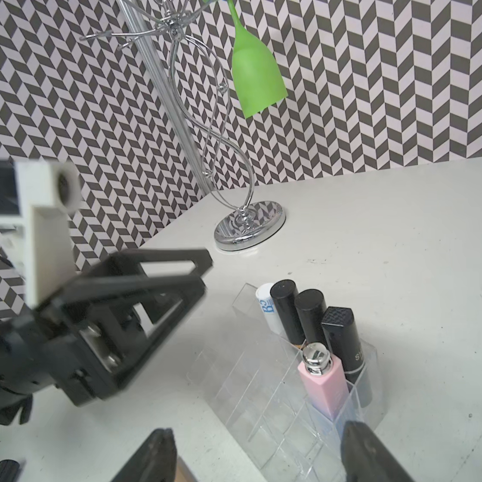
Before grasping the organizer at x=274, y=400, should you move the gripper right? Answer yes or no.
Answer:
yes
Along the approach vector, what's the offset from the TCP to the organizer, in centimeters?
Answer:
12.4 centimeters
